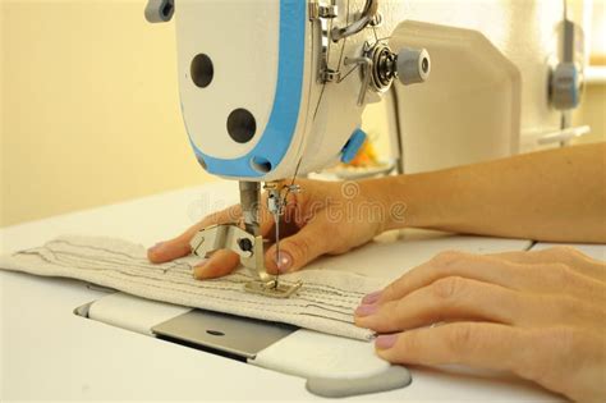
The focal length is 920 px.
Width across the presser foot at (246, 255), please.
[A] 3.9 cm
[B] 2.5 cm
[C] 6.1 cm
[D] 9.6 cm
B
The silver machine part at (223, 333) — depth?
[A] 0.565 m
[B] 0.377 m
B
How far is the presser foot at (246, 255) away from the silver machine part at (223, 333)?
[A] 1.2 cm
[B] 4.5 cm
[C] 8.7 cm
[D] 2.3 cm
B
